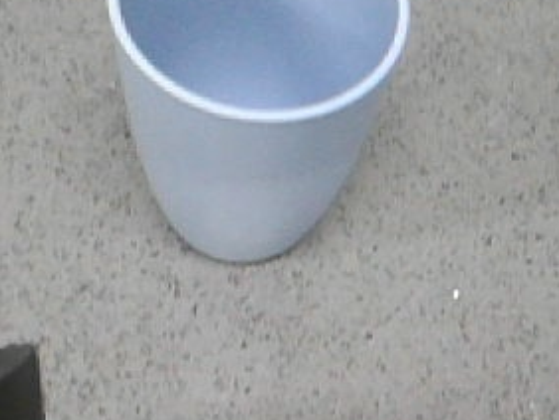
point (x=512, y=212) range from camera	13.7 in.
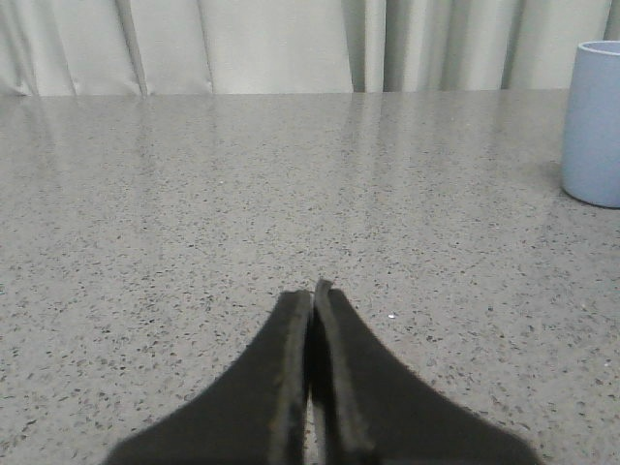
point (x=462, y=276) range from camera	10.4 in.
